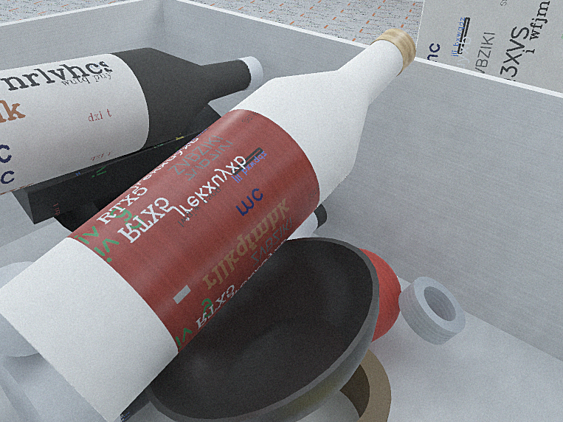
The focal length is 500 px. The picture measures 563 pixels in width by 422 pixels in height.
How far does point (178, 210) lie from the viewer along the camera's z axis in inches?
8.77

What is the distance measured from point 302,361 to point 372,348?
18.9cm

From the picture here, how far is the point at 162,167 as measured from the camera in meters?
0.246

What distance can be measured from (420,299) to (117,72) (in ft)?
0.916

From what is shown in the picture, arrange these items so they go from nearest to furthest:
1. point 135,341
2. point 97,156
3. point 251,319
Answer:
point 135,341 → point 251,319 → point 97,156

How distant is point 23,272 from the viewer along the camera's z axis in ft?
0.693

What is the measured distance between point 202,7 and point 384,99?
231 millimetres

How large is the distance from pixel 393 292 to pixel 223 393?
0.185 metres

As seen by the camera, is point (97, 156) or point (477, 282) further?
point (477, 282)

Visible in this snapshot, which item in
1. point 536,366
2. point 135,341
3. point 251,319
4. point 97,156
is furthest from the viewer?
point 536,366

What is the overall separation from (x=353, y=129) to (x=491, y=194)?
178mm

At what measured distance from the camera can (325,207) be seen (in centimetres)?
53.3

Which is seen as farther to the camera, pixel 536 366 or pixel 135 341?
pixel 536 366

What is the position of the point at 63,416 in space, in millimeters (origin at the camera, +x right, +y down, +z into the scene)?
(-131, 123, 297)

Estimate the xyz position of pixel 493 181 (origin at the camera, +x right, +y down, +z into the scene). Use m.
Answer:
(0.169, -0.023, 0.396)

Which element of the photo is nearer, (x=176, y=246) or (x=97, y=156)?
(x=176, y=246)

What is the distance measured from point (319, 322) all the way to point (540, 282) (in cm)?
23.0

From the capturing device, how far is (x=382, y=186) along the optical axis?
47.1cm

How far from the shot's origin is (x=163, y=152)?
0.436m

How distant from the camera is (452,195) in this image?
42.5 centimetres

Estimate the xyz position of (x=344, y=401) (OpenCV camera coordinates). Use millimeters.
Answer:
(49, 149, 387)

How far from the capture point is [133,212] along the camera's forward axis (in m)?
0.221

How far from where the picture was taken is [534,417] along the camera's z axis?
38.0cm
